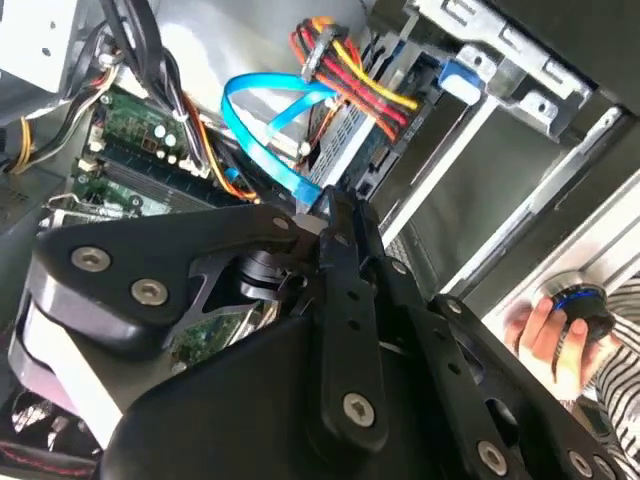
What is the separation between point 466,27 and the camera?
0.137m

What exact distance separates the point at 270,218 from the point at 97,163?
25.0 centimetres

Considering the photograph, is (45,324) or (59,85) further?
(59,85)

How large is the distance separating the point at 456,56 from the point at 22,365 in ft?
0.538

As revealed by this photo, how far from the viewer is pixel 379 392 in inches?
2.72

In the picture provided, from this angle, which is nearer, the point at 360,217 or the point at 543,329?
the point at 360,217

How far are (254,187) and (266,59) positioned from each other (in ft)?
0.342

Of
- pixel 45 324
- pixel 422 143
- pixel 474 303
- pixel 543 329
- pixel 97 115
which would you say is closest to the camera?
pixel 45 324

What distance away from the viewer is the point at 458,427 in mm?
69

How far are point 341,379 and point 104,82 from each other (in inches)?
11.01

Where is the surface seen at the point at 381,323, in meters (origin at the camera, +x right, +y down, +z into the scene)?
(0.018, 0.024, 0.113)

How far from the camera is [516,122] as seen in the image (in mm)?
235

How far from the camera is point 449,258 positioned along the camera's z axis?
0.251m

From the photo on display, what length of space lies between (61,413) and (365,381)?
348mm

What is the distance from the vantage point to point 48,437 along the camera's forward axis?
304 millimetres

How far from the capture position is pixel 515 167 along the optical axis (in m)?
0.214

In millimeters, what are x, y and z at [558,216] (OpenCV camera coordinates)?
(107, -10, 175)

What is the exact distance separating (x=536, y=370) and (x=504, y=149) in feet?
0.940

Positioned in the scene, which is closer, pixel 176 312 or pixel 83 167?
pixel 176 312

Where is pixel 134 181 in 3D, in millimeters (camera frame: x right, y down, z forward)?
(-142, -44, 306)

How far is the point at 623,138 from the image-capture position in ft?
0.516

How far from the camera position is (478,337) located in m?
0.109

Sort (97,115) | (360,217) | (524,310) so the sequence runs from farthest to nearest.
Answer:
1. (524,310)
2. (97,115)
3. (360,217)
